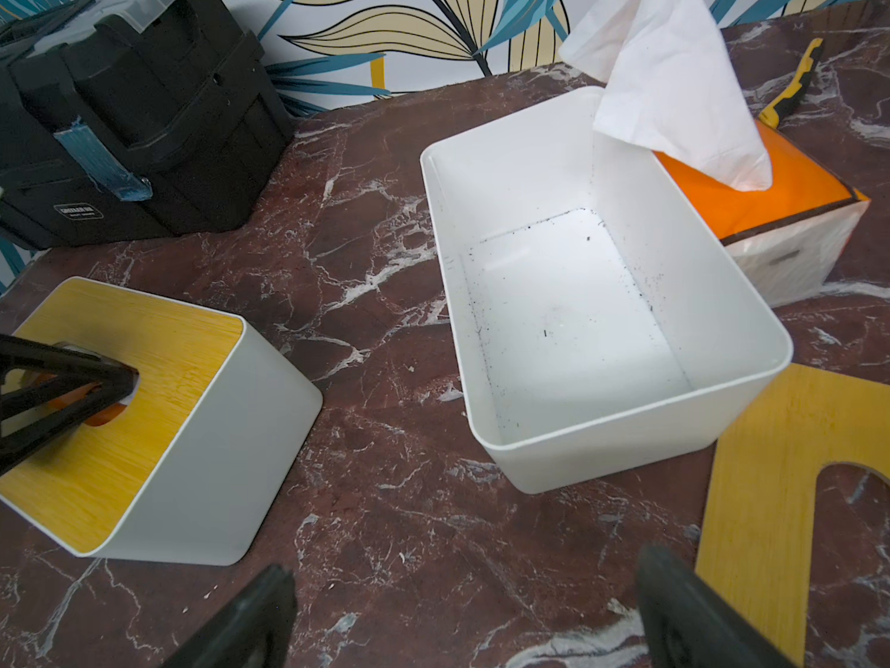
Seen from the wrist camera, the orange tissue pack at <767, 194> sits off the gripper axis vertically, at 59 mm up.
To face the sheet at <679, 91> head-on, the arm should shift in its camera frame up.
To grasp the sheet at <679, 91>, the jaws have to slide right.
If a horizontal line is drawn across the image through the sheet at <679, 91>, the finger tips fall below it.
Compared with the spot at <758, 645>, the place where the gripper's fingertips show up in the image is higher.
